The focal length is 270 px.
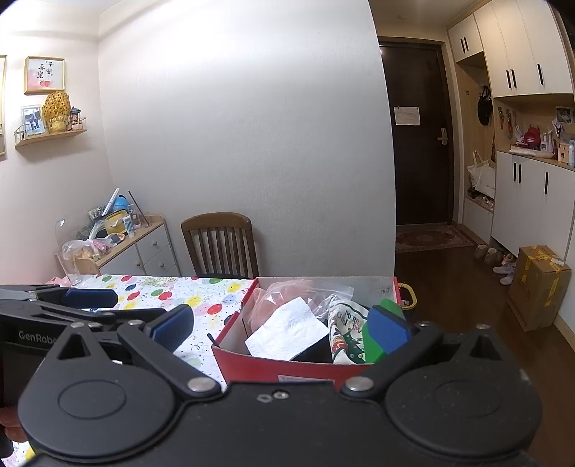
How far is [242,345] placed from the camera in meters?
0.434

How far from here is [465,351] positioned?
6.6 centimetres

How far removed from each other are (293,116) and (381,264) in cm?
88.4

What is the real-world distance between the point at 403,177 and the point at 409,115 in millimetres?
695

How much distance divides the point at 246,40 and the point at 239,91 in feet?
0.936

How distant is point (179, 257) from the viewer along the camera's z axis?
157.7 centimetres

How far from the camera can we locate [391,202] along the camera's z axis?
1.248 m

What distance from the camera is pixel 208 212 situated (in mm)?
1422

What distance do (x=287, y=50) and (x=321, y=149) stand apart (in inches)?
20.89

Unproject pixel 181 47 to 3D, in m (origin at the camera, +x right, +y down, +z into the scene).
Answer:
(-0.543, -1.063, 1.071)

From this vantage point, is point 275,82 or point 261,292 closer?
point 261,292

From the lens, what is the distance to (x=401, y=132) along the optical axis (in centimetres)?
245.5

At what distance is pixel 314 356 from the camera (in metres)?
0.375

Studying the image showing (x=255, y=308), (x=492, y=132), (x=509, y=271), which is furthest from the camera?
(x=492, y=132)

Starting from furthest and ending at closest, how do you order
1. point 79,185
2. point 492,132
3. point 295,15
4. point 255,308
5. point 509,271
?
point 492,132, point 509,271, point 79,185, point 295,15, point 255,308

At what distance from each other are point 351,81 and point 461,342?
1.288m

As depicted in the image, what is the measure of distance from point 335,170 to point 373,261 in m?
0.527

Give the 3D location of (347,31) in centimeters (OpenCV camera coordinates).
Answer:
(30.7, -101.8, 94.3)

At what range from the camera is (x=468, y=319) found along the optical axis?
1.344m

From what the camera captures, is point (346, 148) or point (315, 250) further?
point (315, 250)

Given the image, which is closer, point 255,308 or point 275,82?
point 255,308

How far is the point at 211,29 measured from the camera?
3.338ft

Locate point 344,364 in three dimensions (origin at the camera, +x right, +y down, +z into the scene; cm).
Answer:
(7.4, 14.4, 29.7)
